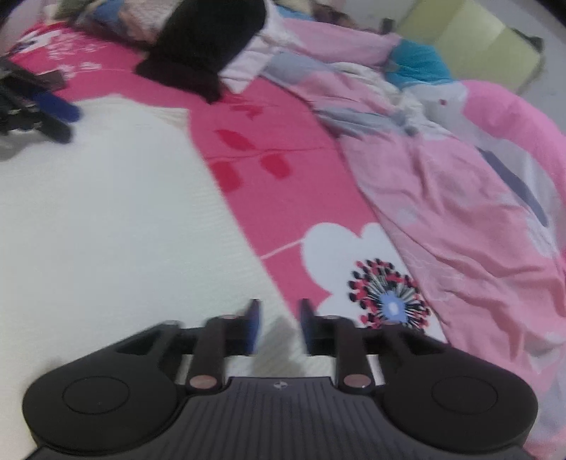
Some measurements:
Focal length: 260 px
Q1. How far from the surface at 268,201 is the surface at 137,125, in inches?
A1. roughly 6.9in

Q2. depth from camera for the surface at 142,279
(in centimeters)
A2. roughly 16.2cm

